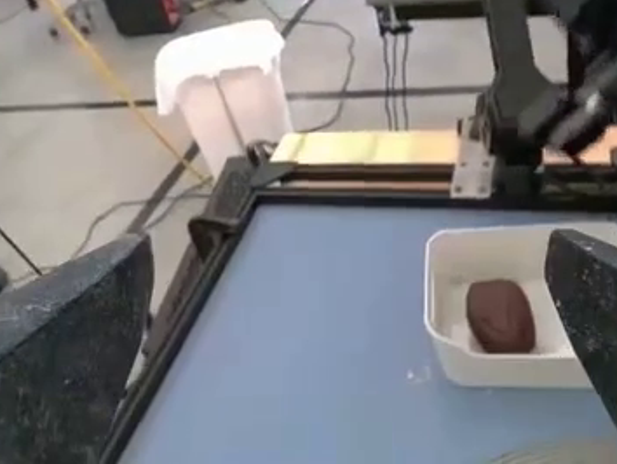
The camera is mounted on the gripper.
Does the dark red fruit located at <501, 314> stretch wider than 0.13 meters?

no

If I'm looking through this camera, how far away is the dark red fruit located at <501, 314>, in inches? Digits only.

20.5

